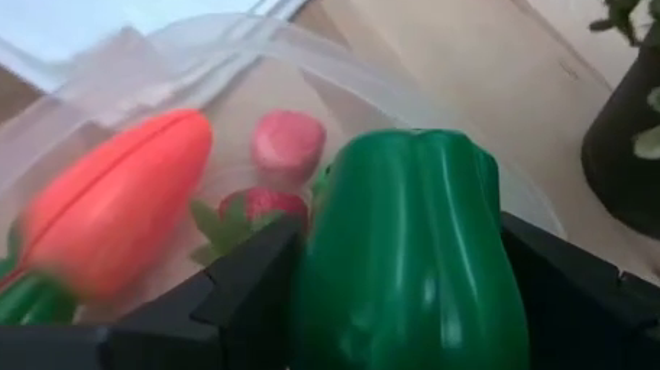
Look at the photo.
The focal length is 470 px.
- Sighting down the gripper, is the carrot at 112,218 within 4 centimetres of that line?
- no
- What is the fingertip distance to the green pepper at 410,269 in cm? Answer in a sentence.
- Distance is 3.4 centimetres.
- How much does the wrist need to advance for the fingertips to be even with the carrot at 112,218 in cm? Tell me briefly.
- Roughly 2.7 centimetres.
